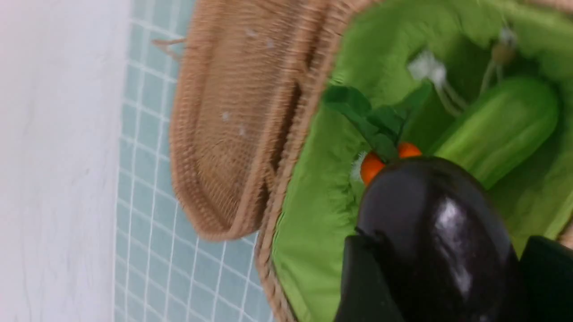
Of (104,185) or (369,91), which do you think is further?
(104,185)

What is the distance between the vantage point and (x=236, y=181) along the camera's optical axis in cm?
39.4

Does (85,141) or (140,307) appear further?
(140,307)

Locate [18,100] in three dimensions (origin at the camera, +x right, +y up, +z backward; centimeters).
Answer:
(-27.1, 6.5, -40.6)

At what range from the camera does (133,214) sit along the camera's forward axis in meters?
0.55

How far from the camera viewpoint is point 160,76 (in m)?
0.46

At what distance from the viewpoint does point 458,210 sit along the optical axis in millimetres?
102

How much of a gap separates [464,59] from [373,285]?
190mm

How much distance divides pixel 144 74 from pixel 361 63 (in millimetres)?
314

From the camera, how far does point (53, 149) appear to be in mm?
454

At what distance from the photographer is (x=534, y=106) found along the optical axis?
19.7cm

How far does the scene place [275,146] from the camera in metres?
0.26

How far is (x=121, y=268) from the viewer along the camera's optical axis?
0.61 metres

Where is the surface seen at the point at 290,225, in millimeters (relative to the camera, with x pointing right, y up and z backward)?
(1, -43, -290)

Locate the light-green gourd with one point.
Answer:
[497,125]

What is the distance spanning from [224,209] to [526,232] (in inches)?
10.04

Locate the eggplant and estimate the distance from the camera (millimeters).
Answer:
(429, 233), 103 millimeters

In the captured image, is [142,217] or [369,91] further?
[142,217]

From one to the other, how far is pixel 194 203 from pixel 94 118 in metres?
0.19
